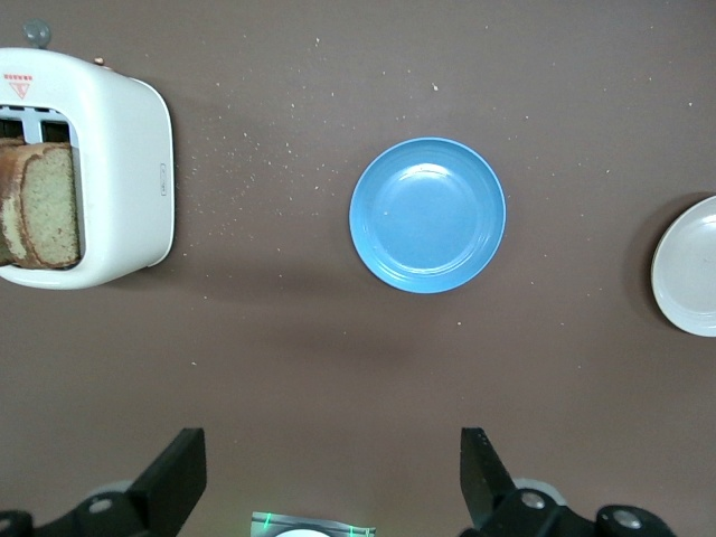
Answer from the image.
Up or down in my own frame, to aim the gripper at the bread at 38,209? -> Up.
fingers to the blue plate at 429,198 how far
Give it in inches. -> 17.2 inches.
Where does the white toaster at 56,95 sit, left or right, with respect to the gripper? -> Left.
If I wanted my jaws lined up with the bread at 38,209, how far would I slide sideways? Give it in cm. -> 26.1 centimetres left.
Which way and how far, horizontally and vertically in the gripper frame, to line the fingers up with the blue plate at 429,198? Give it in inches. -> 3.8 inches right, 4.9 inches up.
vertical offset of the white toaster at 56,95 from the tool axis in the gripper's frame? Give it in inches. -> 7.9 inches up.
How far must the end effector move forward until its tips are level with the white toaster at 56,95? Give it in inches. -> 9.4 inches.
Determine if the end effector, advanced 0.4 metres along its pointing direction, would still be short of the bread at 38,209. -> No.
